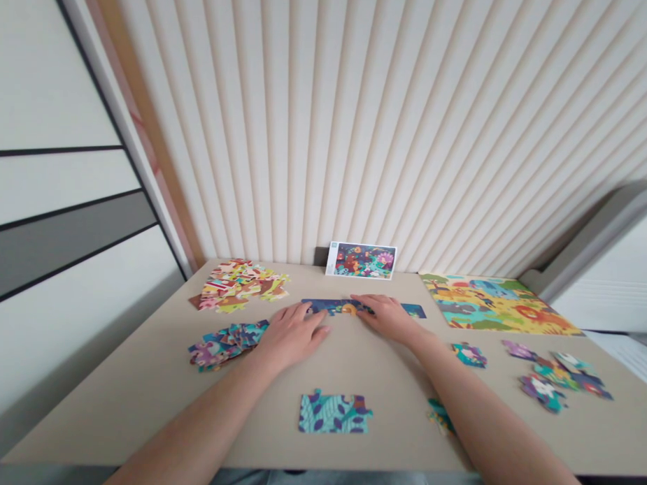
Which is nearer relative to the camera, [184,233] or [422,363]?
[422,363]

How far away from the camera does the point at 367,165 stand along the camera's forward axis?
3.463 feet

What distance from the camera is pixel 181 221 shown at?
0.536 m

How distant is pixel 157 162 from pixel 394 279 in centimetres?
64.1

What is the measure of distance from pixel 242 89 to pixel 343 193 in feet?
2.257

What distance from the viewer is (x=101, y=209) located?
0.377 m

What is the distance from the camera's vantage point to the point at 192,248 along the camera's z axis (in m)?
0.598

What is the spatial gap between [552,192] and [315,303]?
1.991 ft

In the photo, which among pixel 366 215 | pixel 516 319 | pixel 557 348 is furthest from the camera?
pixel 366 215

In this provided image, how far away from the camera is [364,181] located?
1.108 m

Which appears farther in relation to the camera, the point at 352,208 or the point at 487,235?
the point at 352,208

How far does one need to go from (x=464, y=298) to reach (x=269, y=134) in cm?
112.7

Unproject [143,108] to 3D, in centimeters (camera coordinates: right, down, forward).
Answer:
(-30.3, -30.2, 37.9)

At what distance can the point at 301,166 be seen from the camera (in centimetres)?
108.9

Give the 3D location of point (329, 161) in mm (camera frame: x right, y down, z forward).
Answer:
(34, -530, 1057)

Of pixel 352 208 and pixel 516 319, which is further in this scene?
pixel 352 208

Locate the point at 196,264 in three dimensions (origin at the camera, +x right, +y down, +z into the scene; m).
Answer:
(-0.354, 0.083, 0.631)

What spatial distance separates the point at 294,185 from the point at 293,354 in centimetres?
103.6

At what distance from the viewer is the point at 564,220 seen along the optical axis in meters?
0.484

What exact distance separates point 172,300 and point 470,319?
0.636 m

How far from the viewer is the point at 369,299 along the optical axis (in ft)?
1.390

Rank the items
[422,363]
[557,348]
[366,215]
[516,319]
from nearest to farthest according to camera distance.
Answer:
[422,363], [557,348], [516,319], [366,215]

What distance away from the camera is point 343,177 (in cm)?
110.3
